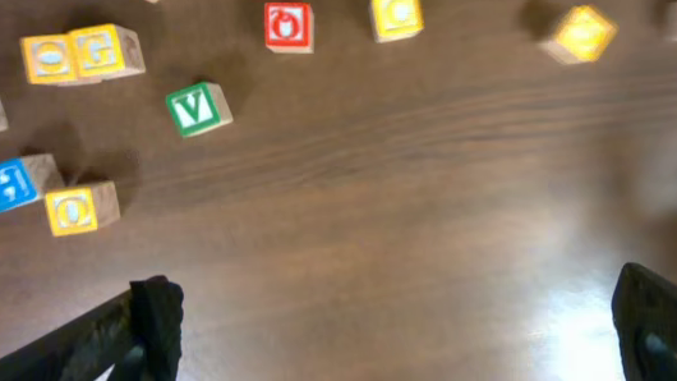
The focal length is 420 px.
Which direction, right or left, would you tug the green-framed block @ (x=198, y=106) to get it nearer the middle of the image?

right

If the yellow cube @ (x=394, y=4) drifted to the right in the image, would it gain clearance from the green-framed block @ (x=198, y=106)?

yes

After rotating the image 180 degrees, does the yellow block @ (x=70, y=203) appear to the left of the yellow cube @ (x=394, y=4)?

no

